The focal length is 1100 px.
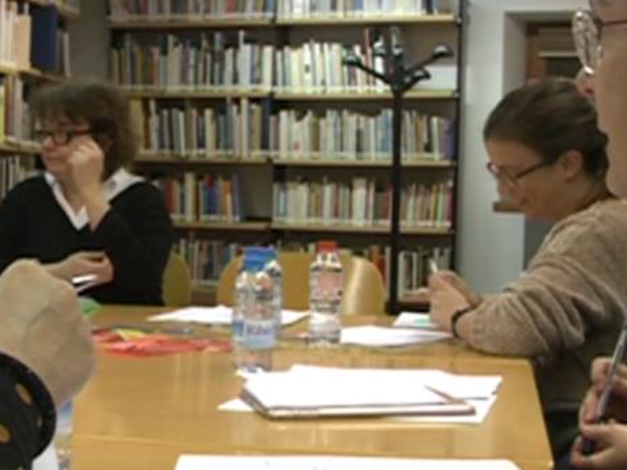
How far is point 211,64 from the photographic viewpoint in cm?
645

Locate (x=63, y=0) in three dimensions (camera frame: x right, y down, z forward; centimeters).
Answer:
(-142, -133, 633)

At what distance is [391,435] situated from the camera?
4.48 feet

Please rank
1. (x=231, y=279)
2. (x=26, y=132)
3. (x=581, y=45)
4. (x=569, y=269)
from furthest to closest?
(x=26, y=132)
(x=231, y=279)
(x=569, y=269)
(x=581, y=45)

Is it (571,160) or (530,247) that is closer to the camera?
(571,160)

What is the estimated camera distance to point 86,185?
306 centimetres

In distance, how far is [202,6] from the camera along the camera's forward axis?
640cm

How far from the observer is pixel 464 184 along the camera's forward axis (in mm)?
6334

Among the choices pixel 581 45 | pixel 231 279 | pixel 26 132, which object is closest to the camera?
pixel 581 45

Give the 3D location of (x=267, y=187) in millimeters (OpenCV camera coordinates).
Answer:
(-276, -286, 6667)

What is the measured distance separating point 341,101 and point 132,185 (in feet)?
11.0

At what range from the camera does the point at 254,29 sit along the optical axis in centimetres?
645

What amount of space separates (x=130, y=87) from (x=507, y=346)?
15.9 ft

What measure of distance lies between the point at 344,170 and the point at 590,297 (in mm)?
4569

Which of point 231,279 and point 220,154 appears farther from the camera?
point 220,154

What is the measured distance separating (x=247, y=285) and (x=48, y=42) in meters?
4.39

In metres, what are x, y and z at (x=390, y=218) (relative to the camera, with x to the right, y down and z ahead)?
(0.43, -0.09, 6.24)

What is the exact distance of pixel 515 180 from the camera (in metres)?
2.27

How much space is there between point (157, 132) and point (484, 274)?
2091mm

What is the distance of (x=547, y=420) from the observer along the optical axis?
2034mm

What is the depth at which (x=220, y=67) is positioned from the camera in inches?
253

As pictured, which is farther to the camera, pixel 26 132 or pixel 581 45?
pixel 26 132

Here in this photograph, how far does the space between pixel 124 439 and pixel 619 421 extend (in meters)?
0.70
